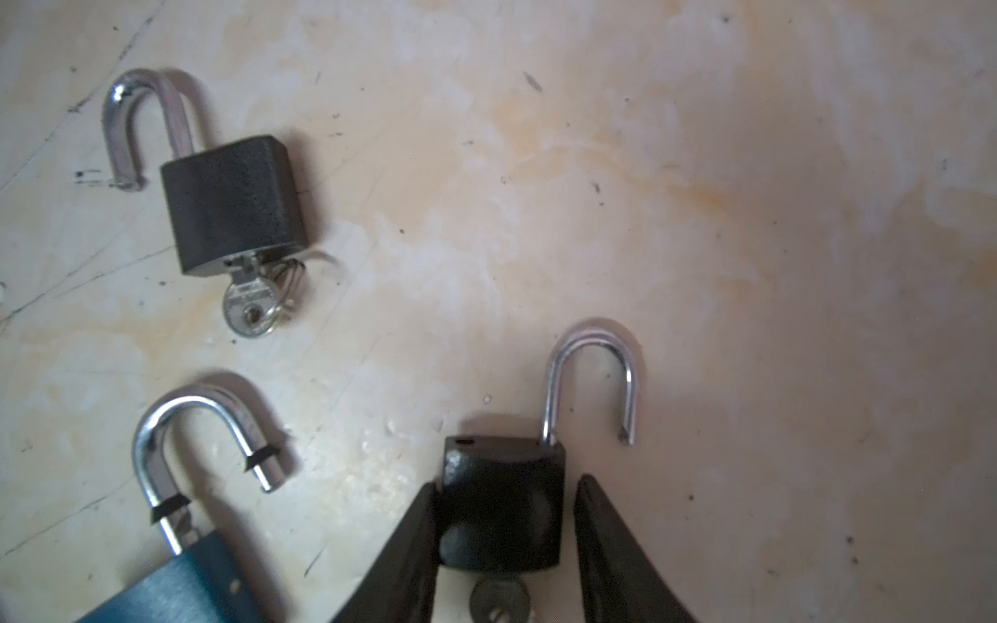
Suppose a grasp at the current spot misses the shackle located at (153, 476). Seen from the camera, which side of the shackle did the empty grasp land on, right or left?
right
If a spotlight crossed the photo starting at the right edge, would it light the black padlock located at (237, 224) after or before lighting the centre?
after
